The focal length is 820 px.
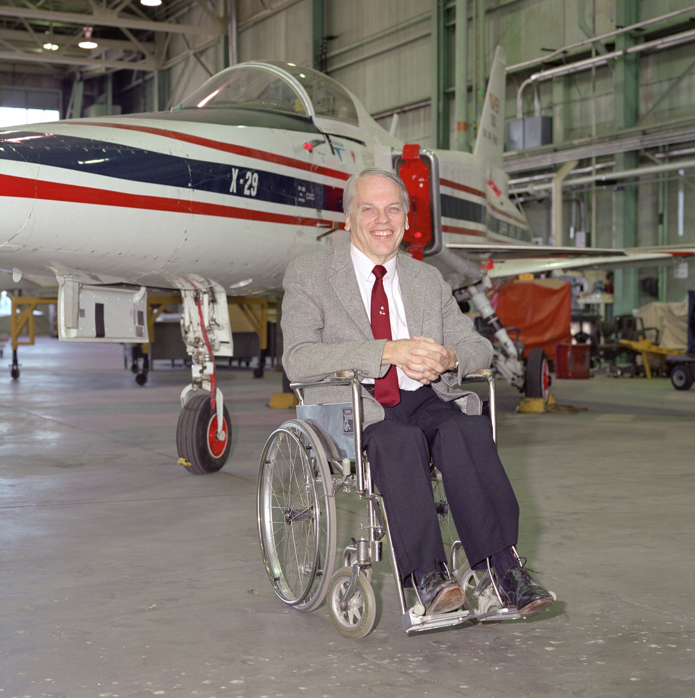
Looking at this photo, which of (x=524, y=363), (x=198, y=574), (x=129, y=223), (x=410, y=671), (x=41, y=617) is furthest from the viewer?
(x=524, y=363)

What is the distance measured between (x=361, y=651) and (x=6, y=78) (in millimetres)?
35432

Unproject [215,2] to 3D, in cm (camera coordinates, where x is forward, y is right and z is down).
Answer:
(2509, -405, -1060)

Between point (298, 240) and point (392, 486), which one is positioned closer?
point (392, 486)

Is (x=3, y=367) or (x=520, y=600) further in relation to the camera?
(x=3, y=367)

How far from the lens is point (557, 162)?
1688cm

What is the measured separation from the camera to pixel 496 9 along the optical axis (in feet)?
58.1

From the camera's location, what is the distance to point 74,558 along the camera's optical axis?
3314 mm

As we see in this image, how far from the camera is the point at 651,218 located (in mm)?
16531

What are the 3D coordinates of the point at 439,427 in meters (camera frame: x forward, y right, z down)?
(2.51, 0.28, 0.24)

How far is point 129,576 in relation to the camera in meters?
3.08

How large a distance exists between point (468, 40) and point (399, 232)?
16.0 m

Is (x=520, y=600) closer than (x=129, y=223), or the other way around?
(x=520, y=600)

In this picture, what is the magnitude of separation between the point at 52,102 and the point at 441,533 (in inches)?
1399

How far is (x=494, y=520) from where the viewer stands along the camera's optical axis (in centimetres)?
241

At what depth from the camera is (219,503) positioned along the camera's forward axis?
4391 millimetres

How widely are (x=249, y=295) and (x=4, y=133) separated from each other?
2.37m

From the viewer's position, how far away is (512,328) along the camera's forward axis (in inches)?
386

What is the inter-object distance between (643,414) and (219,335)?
538 cm

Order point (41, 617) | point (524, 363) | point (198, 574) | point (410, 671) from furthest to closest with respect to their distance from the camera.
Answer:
point (524, 363) → point (198, 574) → point (41, 617) → point (410, 671)

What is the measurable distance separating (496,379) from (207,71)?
53.5ft

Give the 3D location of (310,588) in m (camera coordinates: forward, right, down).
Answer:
(2.63, -0.12, 0.77)

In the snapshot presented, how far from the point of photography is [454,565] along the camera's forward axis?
2672 millimetres
